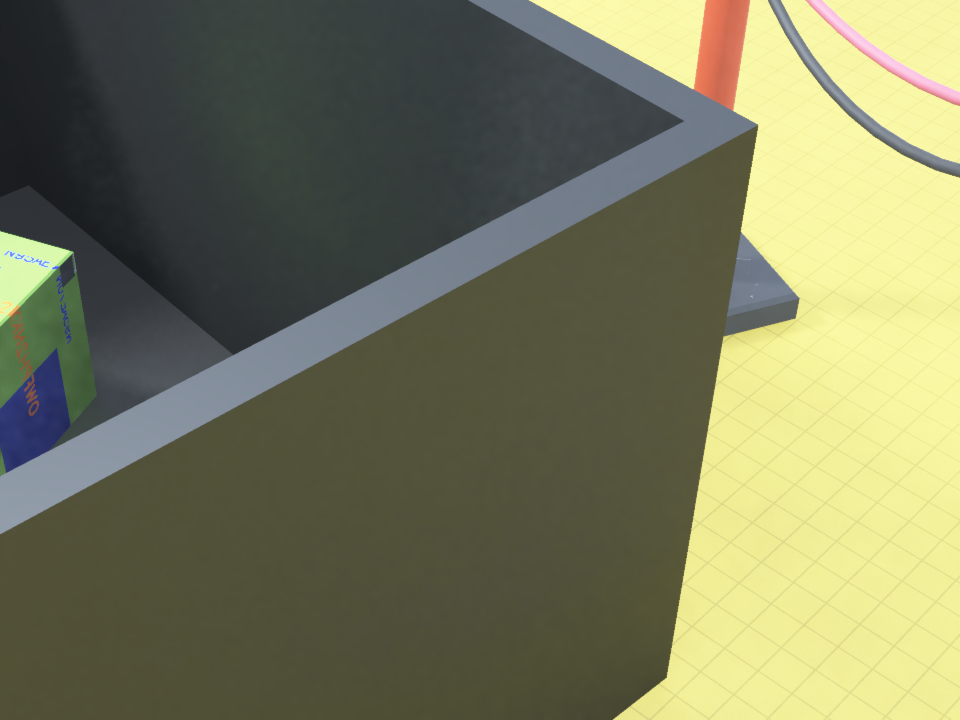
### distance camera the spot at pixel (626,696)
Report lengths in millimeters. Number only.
540

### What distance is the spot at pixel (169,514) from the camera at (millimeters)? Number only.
330

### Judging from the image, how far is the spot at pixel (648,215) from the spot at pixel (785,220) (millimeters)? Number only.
377

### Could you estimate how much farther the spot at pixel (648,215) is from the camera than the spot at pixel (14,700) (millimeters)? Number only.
72

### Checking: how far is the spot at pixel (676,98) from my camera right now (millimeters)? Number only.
421

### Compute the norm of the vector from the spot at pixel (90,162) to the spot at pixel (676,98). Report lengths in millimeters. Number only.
349

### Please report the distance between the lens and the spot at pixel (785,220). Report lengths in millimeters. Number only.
760

